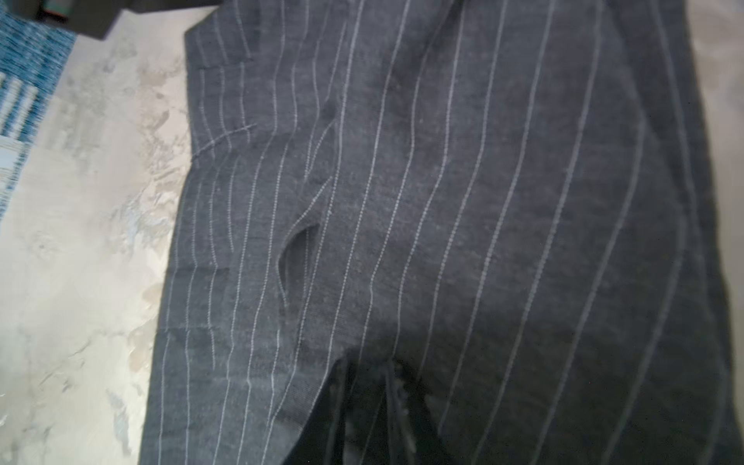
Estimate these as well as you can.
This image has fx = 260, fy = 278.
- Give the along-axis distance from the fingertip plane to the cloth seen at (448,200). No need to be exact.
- About 2 centimeters
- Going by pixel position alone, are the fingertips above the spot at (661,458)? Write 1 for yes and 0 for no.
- 1
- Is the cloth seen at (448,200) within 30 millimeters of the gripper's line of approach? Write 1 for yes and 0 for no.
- 0
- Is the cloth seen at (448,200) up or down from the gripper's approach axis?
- Up
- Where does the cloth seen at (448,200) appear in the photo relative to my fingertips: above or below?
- Above
